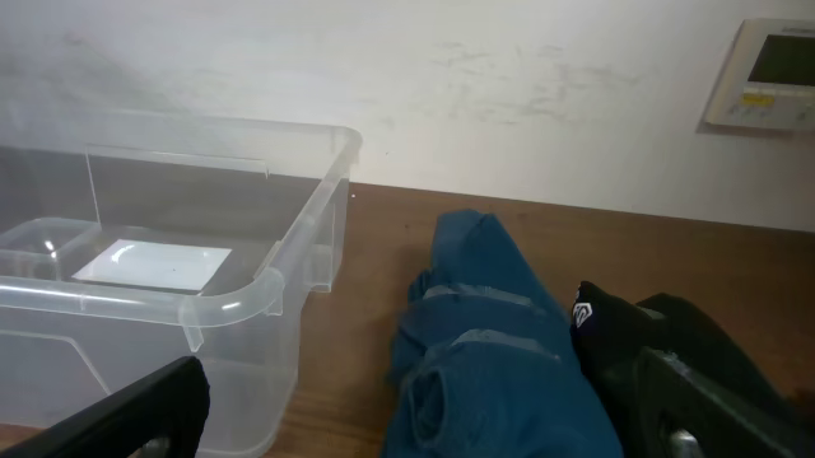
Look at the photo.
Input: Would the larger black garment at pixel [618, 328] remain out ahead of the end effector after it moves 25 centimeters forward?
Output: no
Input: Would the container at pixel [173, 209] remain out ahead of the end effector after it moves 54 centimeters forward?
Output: no
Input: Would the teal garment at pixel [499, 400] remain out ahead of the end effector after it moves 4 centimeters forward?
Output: yes
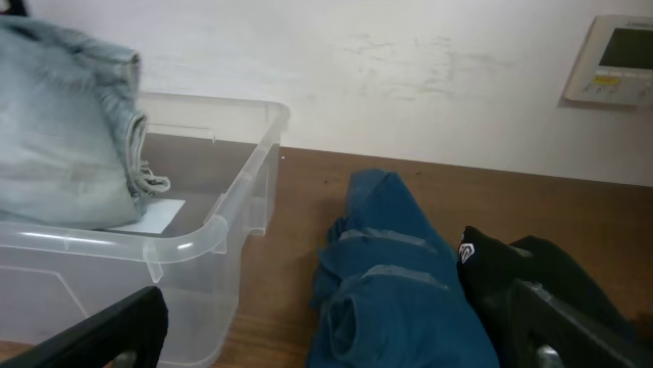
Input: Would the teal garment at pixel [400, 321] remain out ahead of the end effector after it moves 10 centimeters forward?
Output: no
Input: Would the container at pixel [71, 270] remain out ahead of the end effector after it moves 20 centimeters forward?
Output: no
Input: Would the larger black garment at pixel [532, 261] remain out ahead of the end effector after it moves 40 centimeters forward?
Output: no
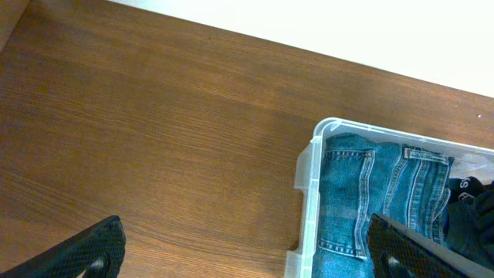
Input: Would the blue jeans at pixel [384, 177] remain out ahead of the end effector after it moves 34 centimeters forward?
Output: no
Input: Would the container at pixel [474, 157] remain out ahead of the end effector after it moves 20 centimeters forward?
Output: yes
